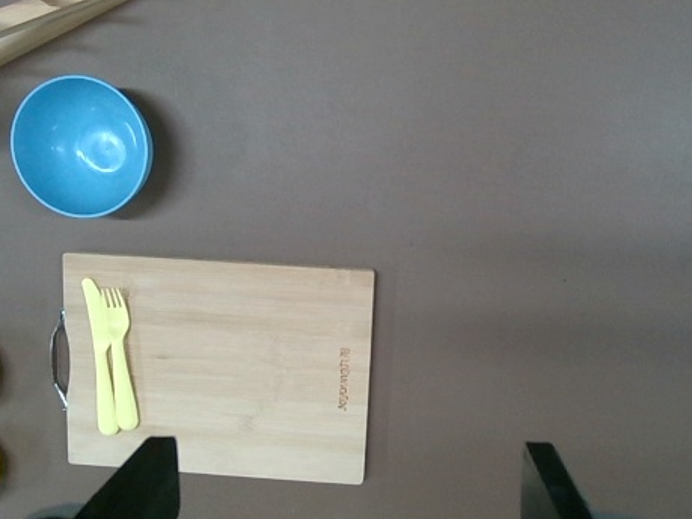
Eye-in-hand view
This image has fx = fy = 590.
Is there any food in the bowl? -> No, the bowl is empty.
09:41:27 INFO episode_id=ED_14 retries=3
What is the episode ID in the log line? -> The episode ID is ED_14.
What's the distance to point (183,80) from the camera position? Measure in inches. Roughly is fine. -> Roughly 24 inches.
The board at (232,361) is how far from point (183,80)? Measure in inches. Roughly is fine. -> Roughly 12 inches.
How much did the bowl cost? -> I can't tell the bowl's price from a photo.
What's the depth of the board at (232,361) in this frame? Measure in inches. Roughly is fine. -> Roughly 25 inches.
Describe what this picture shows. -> A wooden cutting board with a yellow knife and fork on it lies on a grey-brown surface near an empty blue bowl, with dark gripper fingers at the bottom edge and part of a wooden object in the top left corner.
